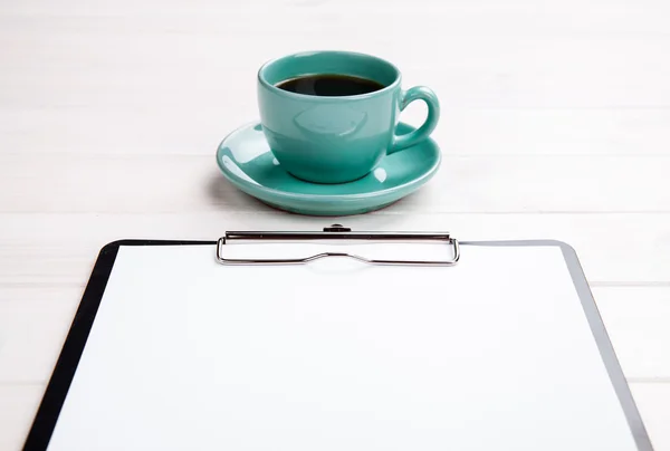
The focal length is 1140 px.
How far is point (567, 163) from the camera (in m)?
0.763
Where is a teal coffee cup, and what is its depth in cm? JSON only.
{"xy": [336, 114], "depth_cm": 66.8}
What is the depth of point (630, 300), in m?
0.620
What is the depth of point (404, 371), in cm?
55.7
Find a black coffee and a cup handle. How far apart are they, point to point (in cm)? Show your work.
Black coffee: pixel (329, 85), depth ≈ 72.2 cm
Cup handle: pixel (427, 124), depth ≈ 71.4 cm
Difference in the image plane ≈ 6.6 cm
Depth difference = 72.2 - 71.4 = 0.8 cm
Total distance = sqrt(difference in the image plane^2 + depth difference^2) = sqrt(6.6^2 + 0.8^2) = 6.6 cm
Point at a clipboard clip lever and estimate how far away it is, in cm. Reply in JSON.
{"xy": [335, 236], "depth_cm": 64.2}
